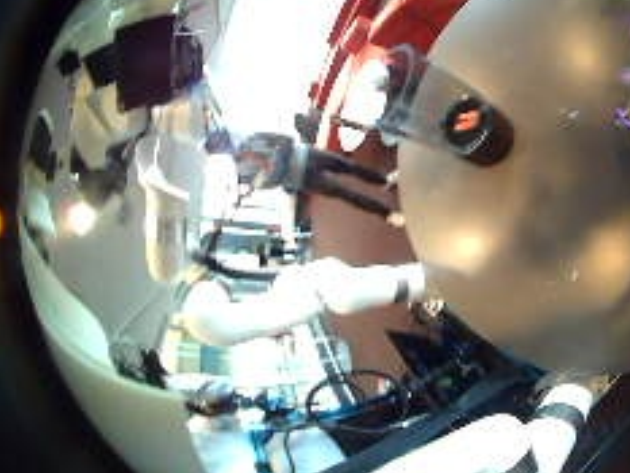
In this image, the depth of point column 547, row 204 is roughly 16.8cm.
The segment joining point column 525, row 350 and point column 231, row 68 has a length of 521.9cm.
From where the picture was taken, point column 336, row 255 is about 339.7cm away.
